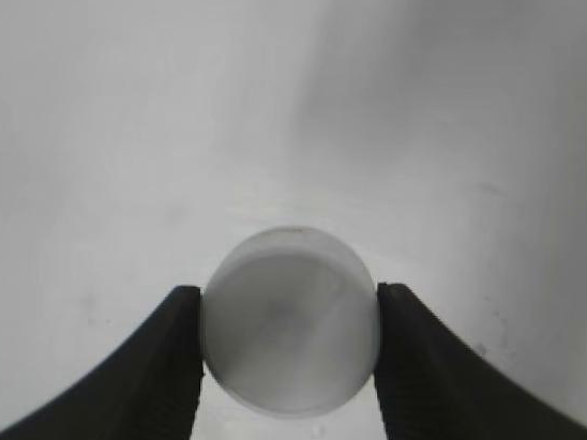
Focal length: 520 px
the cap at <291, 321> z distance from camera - 0.104m
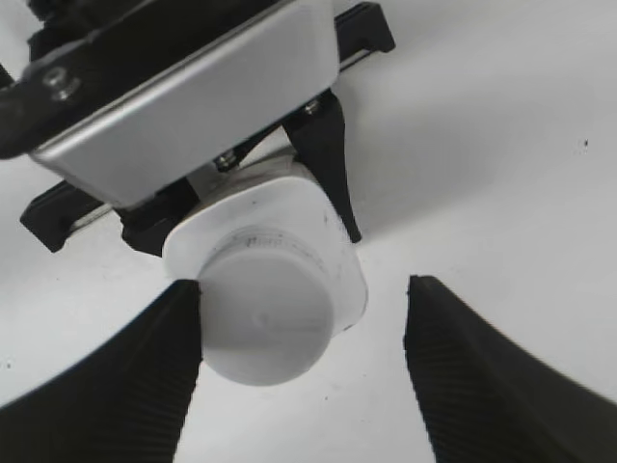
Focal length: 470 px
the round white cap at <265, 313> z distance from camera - 0.121m
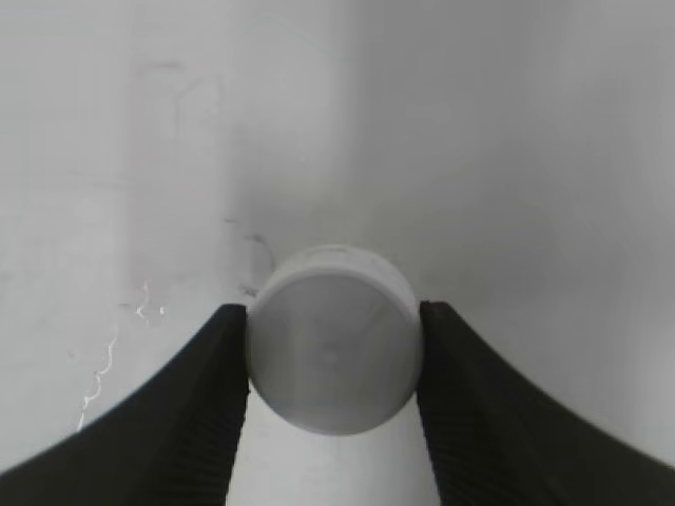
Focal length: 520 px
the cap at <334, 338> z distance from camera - 0.106m
